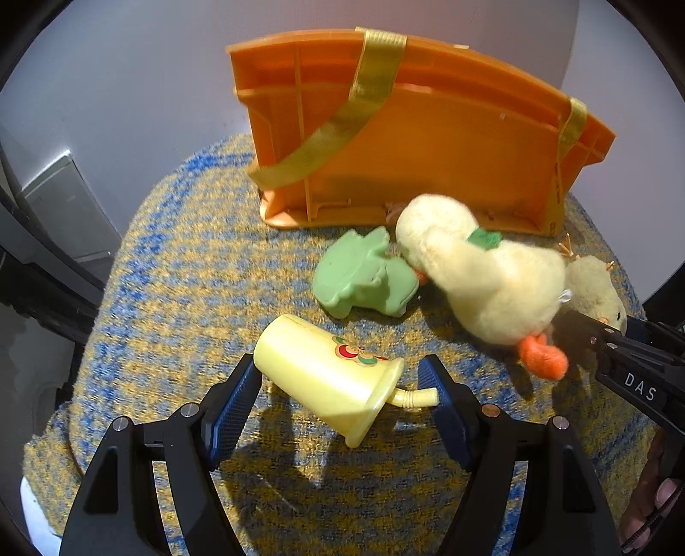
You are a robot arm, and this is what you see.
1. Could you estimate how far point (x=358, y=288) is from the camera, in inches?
5.4
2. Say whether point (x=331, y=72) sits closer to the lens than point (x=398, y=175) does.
Yes.
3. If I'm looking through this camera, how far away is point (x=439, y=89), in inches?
4.2
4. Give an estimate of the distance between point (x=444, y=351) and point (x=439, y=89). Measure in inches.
5.9
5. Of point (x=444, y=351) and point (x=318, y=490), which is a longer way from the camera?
point (x=444, y=351)
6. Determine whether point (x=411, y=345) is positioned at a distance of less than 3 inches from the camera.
No.
